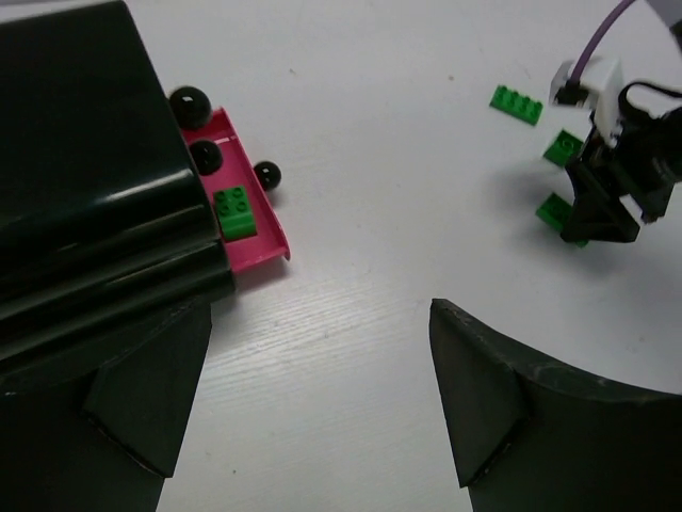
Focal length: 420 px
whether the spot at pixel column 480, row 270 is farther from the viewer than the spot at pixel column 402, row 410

yes

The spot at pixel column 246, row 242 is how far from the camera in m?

0.41

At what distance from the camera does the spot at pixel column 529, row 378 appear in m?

0.08

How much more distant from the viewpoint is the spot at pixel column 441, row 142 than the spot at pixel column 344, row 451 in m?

0.14

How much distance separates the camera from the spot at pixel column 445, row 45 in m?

0.56

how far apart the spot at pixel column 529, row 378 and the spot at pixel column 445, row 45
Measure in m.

0.59

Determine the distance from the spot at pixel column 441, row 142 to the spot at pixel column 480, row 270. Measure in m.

0.16

